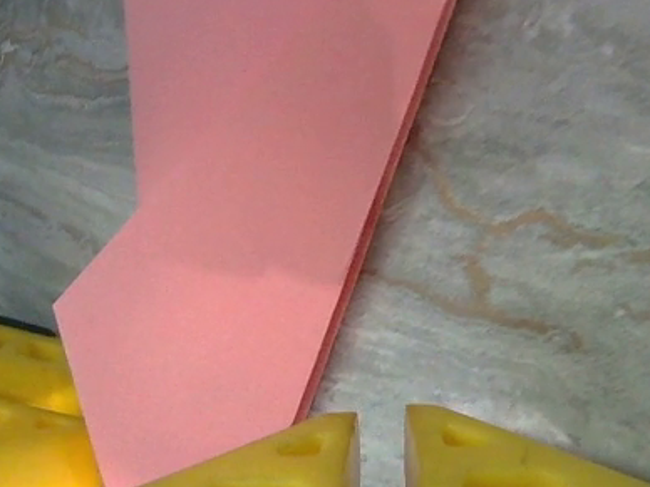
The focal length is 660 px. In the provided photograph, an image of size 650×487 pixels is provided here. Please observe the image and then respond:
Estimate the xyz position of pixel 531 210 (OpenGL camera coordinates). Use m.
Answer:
(0.031, 0.005, -0.095)

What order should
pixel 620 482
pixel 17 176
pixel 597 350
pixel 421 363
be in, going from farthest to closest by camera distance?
pixel 17 176
pixel 421 363
pixel 597 350
pixel 620 482

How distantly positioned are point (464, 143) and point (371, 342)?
42 mm

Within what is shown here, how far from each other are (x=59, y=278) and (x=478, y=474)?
15.8 cm

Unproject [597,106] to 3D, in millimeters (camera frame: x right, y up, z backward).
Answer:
(37, 19, -85)

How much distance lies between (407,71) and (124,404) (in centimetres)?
9.7

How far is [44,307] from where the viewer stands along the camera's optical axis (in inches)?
8.18

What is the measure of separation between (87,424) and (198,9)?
0.095 metres

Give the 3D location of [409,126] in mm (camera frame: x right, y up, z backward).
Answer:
(13, 18, -101)

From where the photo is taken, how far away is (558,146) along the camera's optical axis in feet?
0.295

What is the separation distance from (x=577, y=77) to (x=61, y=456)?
13.2 centimetres

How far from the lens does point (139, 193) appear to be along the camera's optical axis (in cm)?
16.1

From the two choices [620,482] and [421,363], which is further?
[421,363]

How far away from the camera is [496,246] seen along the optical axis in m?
0.100

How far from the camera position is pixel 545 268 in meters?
0.095

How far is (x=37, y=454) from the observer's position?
5.79 inches

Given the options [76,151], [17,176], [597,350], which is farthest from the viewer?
[17,176]

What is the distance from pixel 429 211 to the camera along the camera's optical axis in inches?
4.21

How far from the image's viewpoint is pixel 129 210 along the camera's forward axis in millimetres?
167

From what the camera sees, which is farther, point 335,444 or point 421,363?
point 421,363

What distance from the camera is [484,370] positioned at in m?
0.106

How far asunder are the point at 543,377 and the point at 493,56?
49 millimetres

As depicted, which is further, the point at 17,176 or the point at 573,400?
the point at 17,176
